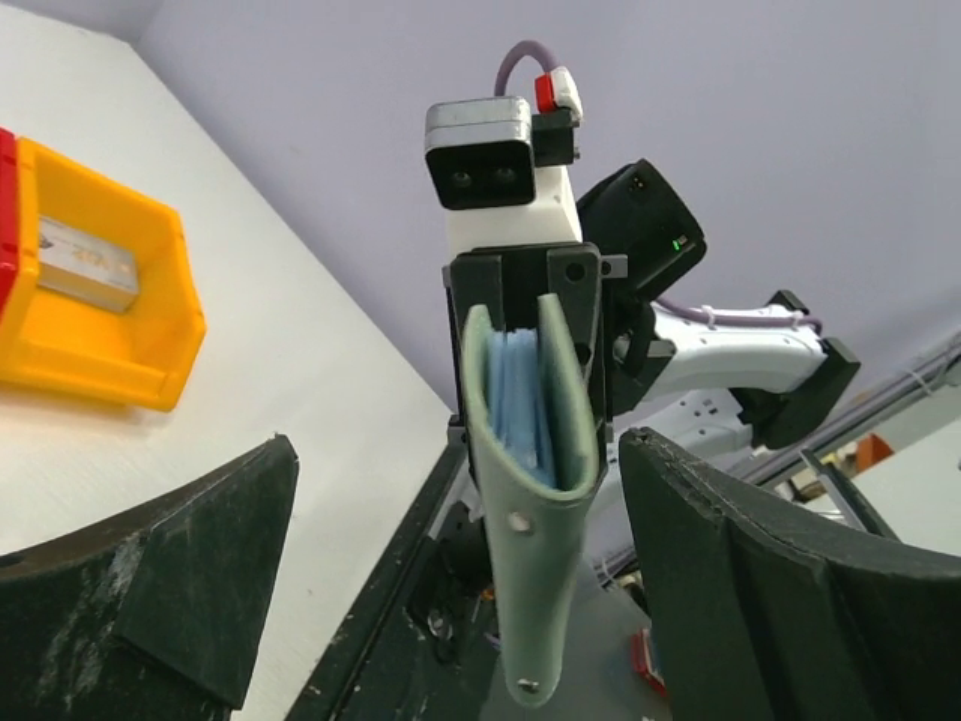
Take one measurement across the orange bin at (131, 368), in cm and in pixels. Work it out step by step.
True size ≈ 12.4 cm
Edges: (18, 267), (192, 283)
Size in pixels = √((192 − 18)² + (283 − 267)²) = 175 px
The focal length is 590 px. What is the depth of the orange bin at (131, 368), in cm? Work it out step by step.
Distance = focal length × true size / size in pixels = 590 × 12.4 / 175 = 41.8 cm
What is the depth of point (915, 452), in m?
3.038
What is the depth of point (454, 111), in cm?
22.5
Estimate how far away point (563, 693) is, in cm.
64.1
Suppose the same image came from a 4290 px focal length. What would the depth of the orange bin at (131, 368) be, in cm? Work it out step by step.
Distance = focal length × true size / size in pixels = 4290 × 12.4 / 175 = 304.0 cm
